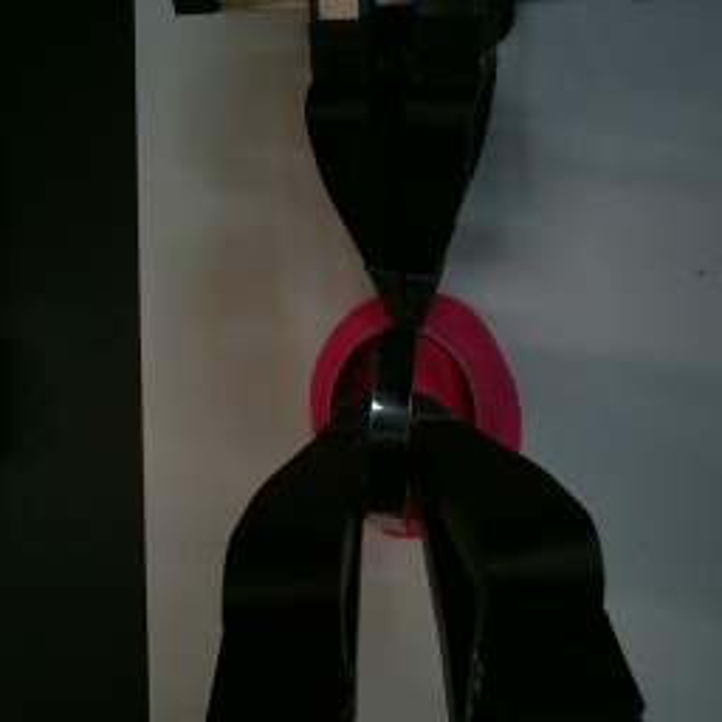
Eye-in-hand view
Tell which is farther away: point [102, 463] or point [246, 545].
point [102, 463]
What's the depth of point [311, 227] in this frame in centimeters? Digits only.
20.2
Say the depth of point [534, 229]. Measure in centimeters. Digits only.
18.9
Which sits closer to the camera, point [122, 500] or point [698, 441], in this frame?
point [698, 441]
